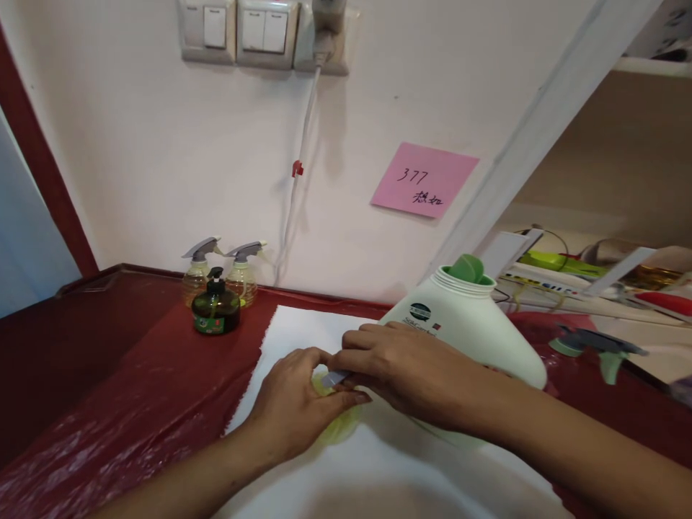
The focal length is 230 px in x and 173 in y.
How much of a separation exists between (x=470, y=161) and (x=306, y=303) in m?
0.474

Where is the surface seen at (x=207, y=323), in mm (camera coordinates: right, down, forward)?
(-243, 148, 354)

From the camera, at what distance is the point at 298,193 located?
0.432 metres

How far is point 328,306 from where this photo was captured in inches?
21.08

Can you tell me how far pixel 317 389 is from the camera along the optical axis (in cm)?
23.3

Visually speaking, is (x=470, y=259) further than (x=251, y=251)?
No

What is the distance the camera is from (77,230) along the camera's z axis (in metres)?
0.422

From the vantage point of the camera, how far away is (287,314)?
47.9 cm

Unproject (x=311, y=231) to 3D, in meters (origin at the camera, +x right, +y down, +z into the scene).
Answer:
(-0.079, -0.080, 0.482)

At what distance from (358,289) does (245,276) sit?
0.281 meters

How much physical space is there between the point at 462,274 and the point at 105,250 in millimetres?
766

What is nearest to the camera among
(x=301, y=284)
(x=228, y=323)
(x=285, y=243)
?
(x=228, y=323)

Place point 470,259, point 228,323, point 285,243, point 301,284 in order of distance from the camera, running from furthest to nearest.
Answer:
point 301,284
point 285,243
point 228,323
point 470,259

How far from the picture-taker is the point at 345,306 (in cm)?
55.8

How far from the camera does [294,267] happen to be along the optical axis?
531 mm

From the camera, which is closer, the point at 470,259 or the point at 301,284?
the point at 470,259

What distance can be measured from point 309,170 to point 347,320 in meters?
0.411

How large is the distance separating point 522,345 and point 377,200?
34.3 cm

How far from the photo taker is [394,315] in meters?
0.329

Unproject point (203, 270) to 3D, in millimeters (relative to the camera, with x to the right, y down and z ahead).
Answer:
(-279, 28, 392)

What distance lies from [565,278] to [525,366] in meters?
0.688

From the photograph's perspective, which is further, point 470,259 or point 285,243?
point 285,243

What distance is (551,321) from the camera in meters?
0.668
